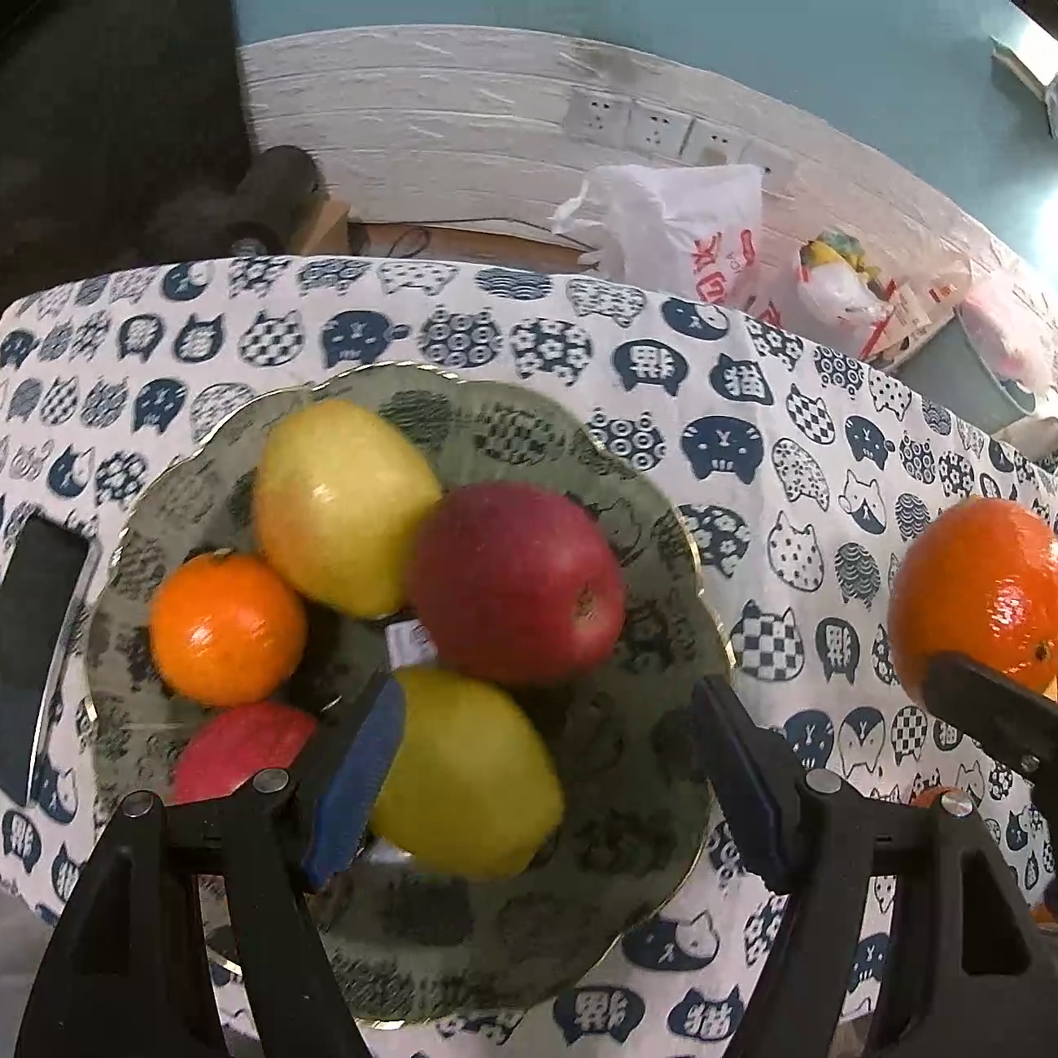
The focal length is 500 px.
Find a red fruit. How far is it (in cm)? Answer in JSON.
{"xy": [513, 578], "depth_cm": 14.3}
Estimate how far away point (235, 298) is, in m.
0.222
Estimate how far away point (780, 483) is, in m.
0.222
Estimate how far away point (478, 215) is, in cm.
68.3
